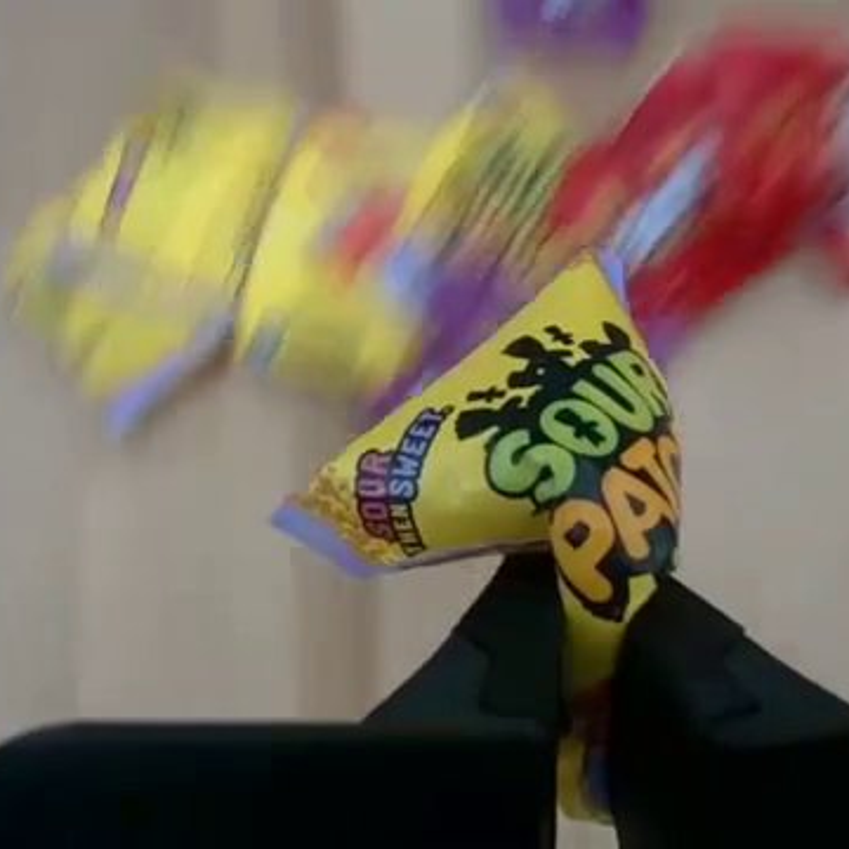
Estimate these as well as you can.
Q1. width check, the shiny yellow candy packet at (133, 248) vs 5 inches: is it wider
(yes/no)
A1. no

